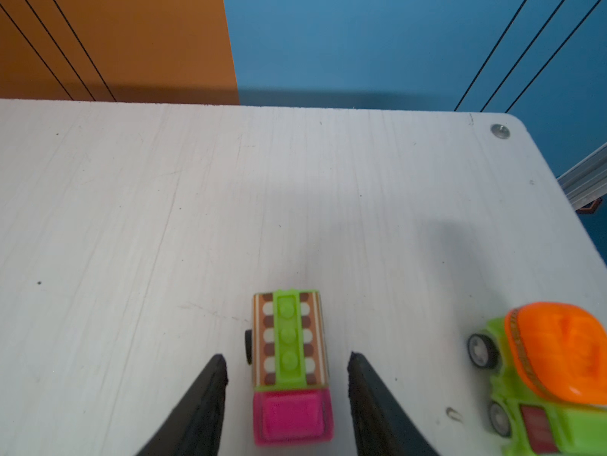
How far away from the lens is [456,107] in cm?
38.5

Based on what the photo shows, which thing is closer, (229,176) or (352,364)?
(352,364)

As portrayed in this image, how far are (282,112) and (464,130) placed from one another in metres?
0.13

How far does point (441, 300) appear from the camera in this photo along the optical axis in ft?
0.43

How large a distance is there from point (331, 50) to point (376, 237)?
0.27 metres

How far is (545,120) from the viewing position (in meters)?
0.40

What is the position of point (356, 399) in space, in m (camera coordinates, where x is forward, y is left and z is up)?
(0.089, -0.017, -0.054)

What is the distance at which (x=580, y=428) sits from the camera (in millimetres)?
85

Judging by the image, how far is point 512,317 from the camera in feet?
0.35

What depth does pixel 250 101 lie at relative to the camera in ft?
1.24

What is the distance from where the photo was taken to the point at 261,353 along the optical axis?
85 mm

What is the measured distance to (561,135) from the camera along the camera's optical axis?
1.388 ft

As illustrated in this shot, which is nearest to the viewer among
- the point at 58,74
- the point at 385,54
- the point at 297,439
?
the point at 297,439

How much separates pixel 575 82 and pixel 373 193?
0.39m

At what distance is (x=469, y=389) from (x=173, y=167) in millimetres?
189

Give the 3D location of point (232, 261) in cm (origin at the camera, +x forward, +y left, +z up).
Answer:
(13.4, 3.8, -1.6)

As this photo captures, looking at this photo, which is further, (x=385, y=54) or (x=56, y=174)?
(x=385, y=54)
